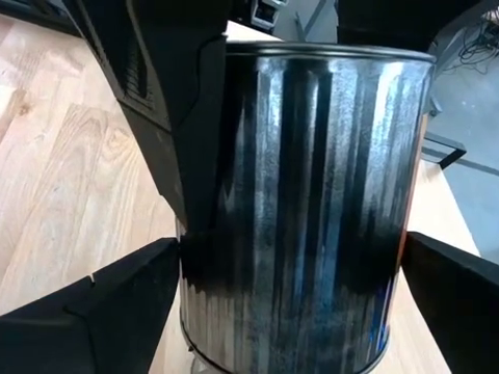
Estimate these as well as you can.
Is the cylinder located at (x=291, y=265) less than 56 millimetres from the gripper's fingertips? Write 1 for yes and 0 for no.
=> 1
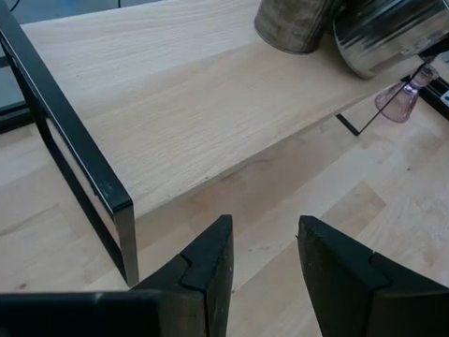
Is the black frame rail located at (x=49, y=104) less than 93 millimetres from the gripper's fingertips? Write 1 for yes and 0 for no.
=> 0
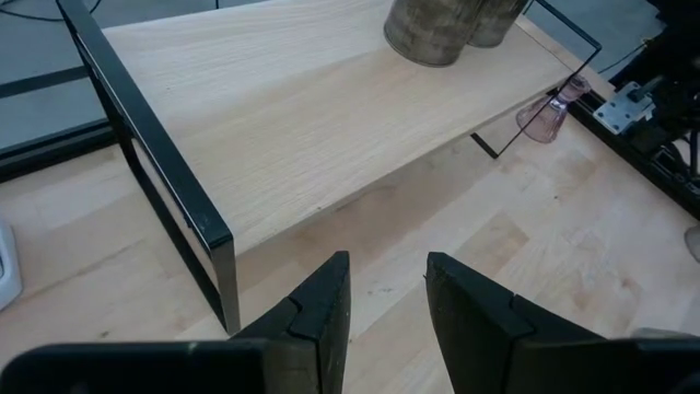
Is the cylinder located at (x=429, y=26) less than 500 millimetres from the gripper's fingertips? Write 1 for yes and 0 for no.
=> 1
